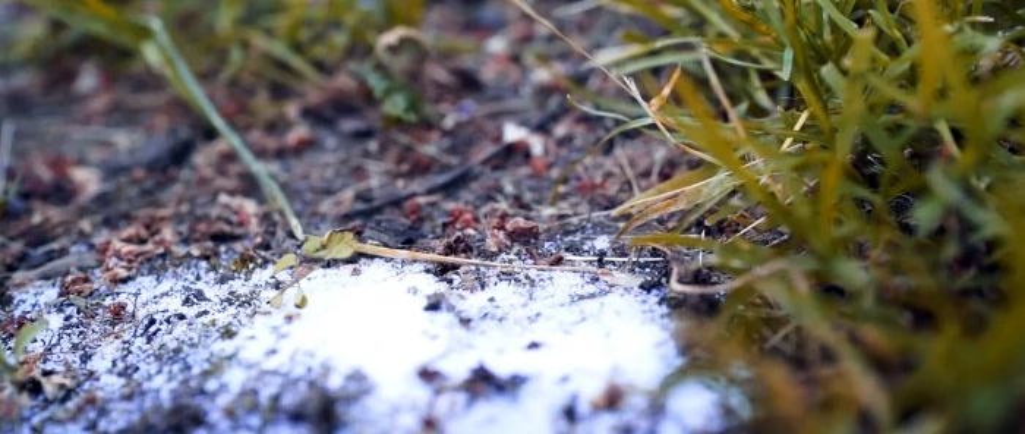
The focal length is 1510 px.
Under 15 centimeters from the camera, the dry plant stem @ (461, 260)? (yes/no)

No.

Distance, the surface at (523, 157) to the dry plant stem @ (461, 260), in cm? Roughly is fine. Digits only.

9

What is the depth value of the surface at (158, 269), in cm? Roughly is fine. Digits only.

38

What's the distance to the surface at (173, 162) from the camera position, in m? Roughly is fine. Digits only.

0.46

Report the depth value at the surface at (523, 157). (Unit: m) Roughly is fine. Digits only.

0.43

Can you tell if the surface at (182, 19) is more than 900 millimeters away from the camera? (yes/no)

No.

